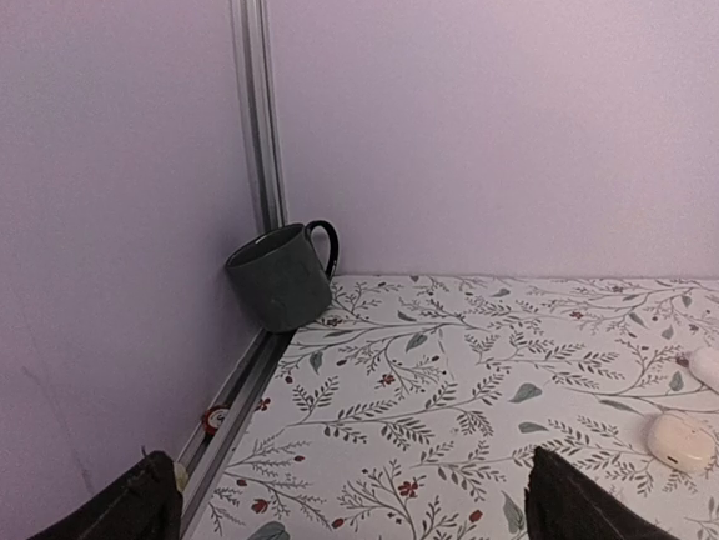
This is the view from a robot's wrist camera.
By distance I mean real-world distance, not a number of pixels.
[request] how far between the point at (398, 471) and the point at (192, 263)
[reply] ~25.0 centimeters
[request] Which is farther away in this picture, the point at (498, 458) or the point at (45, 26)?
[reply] The point at (498, 458)
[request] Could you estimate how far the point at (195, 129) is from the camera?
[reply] ~35.8 centimeters
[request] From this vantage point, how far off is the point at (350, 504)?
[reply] ~24.4 centimeters
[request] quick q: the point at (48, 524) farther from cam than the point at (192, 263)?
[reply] No
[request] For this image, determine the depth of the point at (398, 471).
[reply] ~26.6 centimeters
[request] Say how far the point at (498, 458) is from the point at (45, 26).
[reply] ~40.3 centimeters
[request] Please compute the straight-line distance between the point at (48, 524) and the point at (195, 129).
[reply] ~33.9 centimeters
